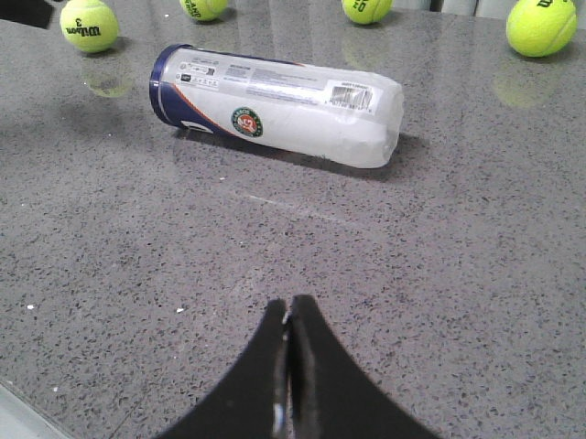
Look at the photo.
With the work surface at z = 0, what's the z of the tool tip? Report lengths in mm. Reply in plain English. To bring its tips level with the work surface, the hand must descend 134 mm.
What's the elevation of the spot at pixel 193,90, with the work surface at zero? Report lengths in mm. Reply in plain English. The spot at pixel 193,90 is 54 mm above the work surface.
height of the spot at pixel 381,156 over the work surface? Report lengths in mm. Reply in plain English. Relative to the work surface, the height of the spot at pixel 381,156 is 26 mm.
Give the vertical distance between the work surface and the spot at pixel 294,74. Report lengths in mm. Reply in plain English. Relative to the work surface, the height of the spot at pixel 294,74 is 70 mm.
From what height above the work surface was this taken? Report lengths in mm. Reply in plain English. The camera is 236 mm above the work surface.
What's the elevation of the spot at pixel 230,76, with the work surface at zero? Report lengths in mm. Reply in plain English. Relative to the work surface, the height of the spot at pixel 230,76 is 65 mm.
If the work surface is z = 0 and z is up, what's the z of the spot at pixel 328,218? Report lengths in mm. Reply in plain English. Measured up from the work surface, the spot at pixel 328,218 is at 0 mm.
